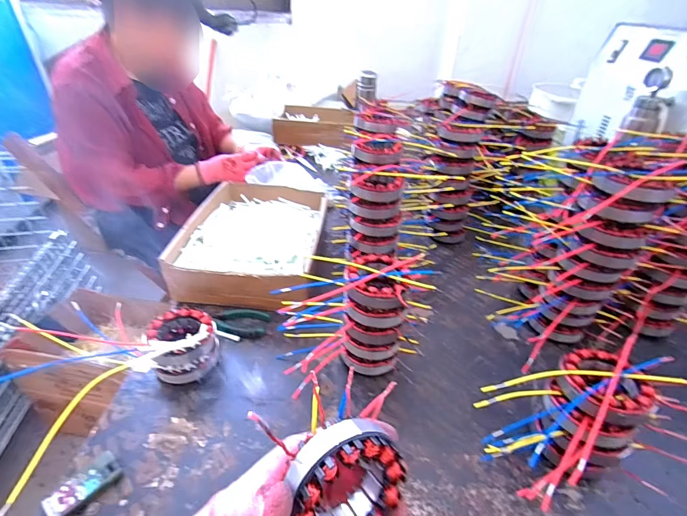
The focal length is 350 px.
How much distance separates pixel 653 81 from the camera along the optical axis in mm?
699

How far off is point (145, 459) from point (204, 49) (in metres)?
1.89

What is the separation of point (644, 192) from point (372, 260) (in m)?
0.34

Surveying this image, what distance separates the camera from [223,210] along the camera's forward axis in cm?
72.6

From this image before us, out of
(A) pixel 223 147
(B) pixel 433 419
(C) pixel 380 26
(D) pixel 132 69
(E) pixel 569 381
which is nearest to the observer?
(E) pixel 569 381

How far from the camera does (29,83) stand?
1678 mm

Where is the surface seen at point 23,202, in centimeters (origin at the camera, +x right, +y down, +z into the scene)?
(-100.0, -17.4, 110.6)

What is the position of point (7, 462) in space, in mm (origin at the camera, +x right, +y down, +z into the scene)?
(-818, 497, 861)

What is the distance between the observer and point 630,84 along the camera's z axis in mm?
827

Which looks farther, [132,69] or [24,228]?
[24,228]

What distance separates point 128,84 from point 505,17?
1.36 meters

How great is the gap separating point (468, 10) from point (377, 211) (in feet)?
4.48

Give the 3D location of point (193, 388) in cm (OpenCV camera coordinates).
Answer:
(-20.6, 17.9, 48.8)

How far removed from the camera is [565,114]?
1.13m

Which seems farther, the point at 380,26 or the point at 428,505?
the point at 380,26

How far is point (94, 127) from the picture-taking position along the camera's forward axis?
2.705ft

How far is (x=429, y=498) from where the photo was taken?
393 millimetres

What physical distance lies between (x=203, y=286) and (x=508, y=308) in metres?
0.52

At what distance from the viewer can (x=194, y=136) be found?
1.04 m

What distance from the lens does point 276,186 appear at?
2.714 feet

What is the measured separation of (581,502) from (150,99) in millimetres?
1125

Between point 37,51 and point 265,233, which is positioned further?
point 37,51

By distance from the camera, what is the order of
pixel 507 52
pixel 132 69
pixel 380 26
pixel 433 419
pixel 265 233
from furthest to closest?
pixel 380 26, pixel 507 52, pixel 132 69, pixel 265 233, pixel 433 419
